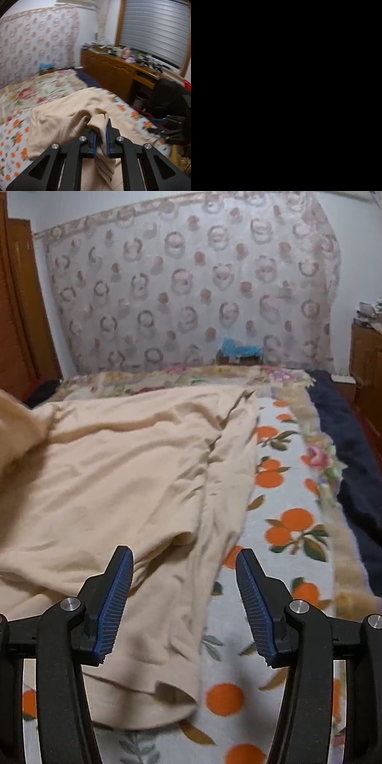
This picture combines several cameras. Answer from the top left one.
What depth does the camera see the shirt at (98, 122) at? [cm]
10.0 centimeters
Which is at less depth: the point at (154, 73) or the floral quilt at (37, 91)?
the floral quilt at (37, 91)
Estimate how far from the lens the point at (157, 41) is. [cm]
109.1 centimeters
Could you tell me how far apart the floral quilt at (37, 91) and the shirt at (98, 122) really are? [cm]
106.7 centimeters
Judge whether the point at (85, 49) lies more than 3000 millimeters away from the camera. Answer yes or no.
no
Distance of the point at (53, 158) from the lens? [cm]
5.0 centimeters
